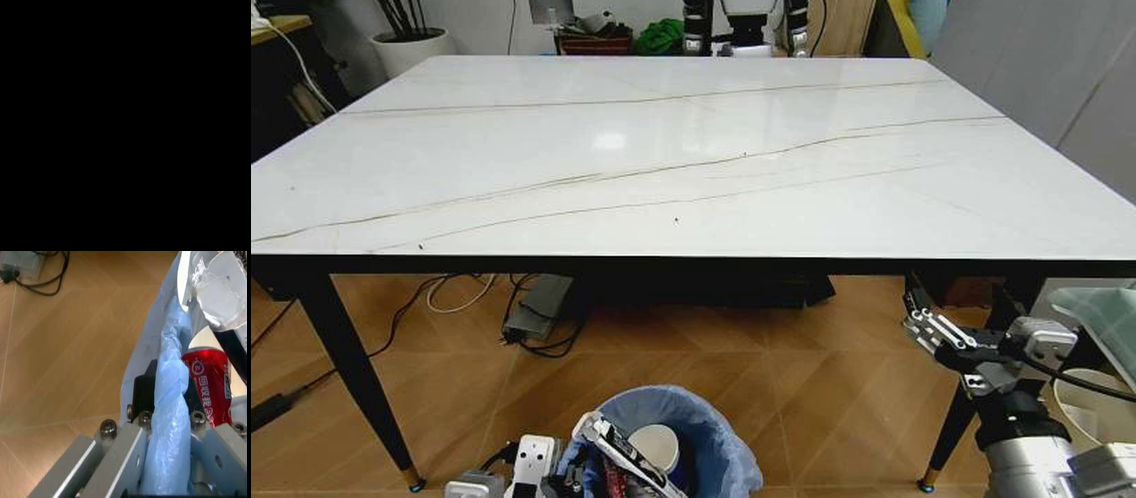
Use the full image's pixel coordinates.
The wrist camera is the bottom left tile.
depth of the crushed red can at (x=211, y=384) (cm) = 13
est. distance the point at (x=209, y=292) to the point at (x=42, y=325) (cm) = 72
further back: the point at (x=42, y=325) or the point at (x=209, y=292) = point at (x=42, y=325)
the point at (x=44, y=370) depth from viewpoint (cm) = 66
